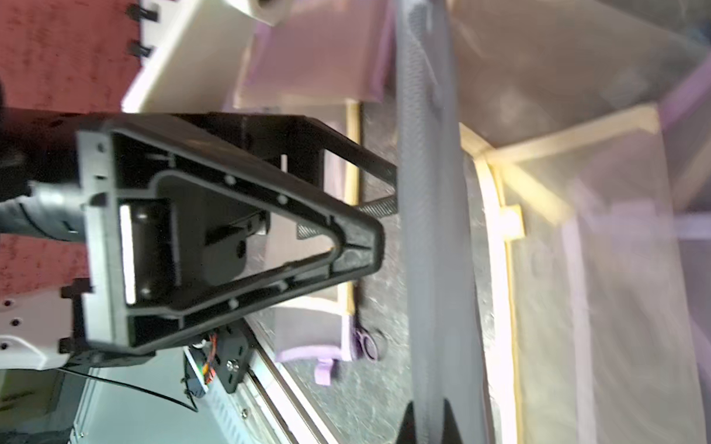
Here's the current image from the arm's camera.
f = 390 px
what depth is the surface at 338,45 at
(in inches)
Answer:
14.8
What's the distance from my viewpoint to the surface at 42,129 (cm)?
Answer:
19.0
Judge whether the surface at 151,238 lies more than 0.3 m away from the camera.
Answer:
no
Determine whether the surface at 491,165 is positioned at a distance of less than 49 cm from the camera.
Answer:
yes
